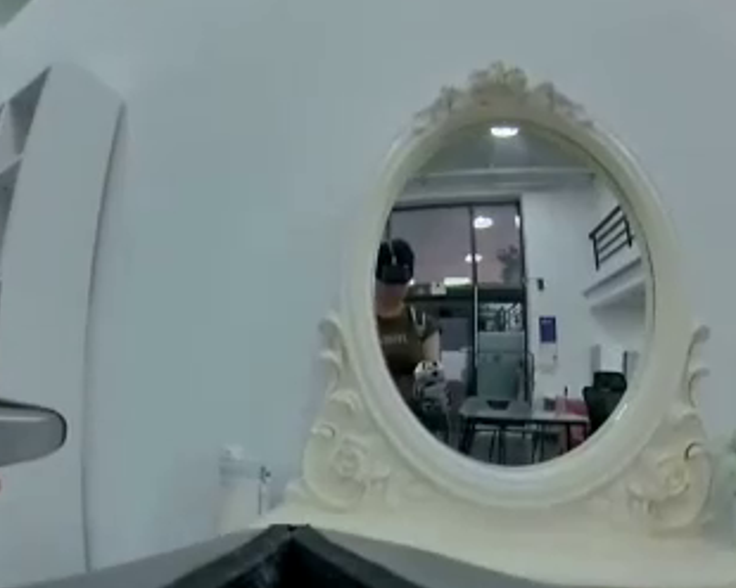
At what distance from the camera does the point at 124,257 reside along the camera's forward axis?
2.518ft

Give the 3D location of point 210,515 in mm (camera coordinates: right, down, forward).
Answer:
(-313, 457, 592)

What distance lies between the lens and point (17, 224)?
0.57 m

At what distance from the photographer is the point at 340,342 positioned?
573 millimetres

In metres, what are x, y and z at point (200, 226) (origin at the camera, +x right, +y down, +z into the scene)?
(-0.363, -0.160, 0.734)

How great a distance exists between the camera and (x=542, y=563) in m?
0.38

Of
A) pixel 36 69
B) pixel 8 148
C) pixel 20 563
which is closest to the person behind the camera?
pixel 20 563

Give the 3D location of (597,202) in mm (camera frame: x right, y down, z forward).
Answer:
(399, -165, 595)

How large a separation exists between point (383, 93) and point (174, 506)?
98.3cm

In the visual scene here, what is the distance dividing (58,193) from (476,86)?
951mm

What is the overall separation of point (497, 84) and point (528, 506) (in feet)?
2.21

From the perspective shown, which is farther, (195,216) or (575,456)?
(195,216)

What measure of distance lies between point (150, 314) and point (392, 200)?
1.900 feet

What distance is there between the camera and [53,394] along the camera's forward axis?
0.62 metres

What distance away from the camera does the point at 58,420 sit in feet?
0.45

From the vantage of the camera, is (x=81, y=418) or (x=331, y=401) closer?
(x=331, y=401)

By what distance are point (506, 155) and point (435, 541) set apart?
640 mm

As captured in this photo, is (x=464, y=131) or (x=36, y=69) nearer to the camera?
(x=464, y=131)

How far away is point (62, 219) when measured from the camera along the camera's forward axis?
0.70 metres

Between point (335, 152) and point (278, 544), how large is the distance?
0.71 metres

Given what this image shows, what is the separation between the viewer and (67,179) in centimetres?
71.1

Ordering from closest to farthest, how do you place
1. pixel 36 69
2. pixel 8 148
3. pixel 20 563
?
pixel 20 563 < pixel 8 148 < pixel 36 69

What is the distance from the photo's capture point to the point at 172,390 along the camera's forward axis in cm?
66.7
